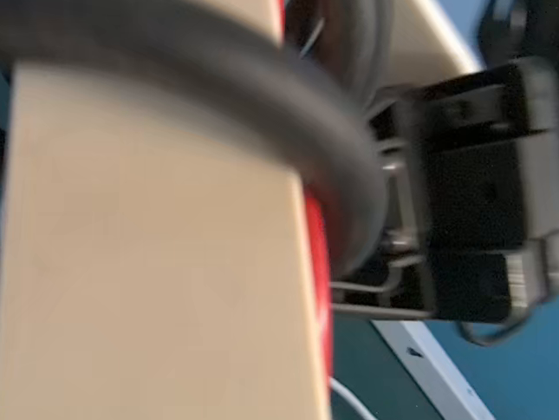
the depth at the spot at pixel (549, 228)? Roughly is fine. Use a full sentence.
From the look of it, the spot at pixel (549, 228) is 168 millimetres from the camera.
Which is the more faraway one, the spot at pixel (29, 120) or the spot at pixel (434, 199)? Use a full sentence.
Given the spot at pixel (29, 120) and the spot at pixel (434, 199), the farther one from the lens is the spot at pixel (434, 199).
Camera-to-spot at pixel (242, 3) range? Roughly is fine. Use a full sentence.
The camera's distance to the spot at pixel (242, 3) comes out to 62 millimetres.
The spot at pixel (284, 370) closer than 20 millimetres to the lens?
no
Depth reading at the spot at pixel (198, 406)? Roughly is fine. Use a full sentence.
From the viewpoint of this photo, the spot at pixel (198, 406) is 48 millimetres away.
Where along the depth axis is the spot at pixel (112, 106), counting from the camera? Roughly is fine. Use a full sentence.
The image puts the spot at pixel (112, 106) at a depth of 55 millimetres.
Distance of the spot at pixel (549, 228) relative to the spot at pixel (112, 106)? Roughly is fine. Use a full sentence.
The spot at pixel (549, 228) lies at a distance from the spot at pixel (112, 106) of about 142 millimetres.
